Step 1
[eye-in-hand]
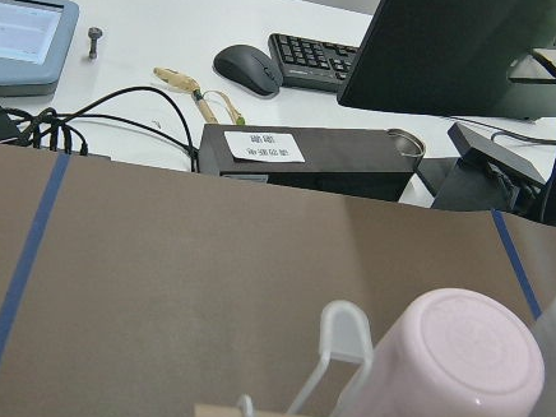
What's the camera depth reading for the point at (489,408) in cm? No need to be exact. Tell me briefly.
21 cm or so.
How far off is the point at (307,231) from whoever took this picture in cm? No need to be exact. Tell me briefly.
Close to 50 cm.
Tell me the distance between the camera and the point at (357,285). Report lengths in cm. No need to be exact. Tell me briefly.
47 cm.
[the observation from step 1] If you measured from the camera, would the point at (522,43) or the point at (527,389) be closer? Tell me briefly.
The point at (527,389) is nearer.
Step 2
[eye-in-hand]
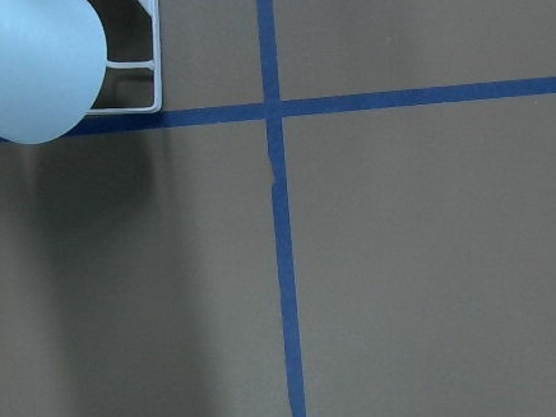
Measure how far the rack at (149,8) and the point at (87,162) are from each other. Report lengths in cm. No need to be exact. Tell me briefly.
Estimated: 10 cm.
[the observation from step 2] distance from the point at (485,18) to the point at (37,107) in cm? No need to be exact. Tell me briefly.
Estimated: 26 cm.
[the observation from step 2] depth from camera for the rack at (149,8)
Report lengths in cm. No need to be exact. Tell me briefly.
I'd say 33 cm.
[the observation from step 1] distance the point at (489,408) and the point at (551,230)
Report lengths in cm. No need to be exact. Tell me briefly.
Straight line: 42 cm.
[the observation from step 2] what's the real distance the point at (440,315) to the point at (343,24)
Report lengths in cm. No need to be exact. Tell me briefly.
The distance is about 18 cm.
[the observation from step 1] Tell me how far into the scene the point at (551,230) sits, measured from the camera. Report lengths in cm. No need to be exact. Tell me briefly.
Estimated at 58 cm.
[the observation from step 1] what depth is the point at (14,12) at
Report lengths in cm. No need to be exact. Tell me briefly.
77 cm, roughly.
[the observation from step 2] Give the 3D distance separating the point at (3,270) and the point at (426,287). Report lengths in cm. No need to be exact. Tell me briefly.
About 26 cm, straight-line.
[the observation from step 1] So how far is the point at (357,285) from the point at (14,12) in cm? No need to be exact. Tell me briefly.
Straight line: 61 cm.
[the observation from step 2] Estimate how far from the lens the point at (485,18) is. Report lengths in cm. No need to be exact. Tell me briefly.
I'd estimate 35 cm.
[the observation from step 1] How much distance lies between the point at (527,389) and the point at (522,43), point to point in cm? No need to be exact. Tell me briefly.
I'd say 47 cm.
